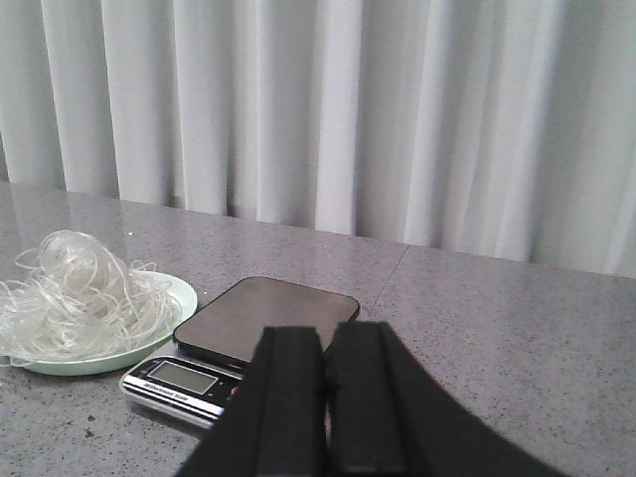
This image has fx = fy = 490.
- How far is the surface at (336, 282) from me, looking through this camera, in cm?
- I'd say 62.0cm.
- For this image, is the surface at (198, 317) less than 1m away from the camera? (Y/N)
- Y
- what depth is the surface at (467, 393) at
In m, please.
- Somewhere near 0.426m.
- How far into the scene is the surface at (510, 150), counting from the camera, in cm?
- Roughly 68.1cm.
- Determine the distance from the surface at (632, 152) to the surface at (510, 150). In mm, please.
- About 145mm, straight-line.
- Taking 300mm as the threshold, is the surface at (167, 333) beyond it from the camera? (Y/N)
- Y
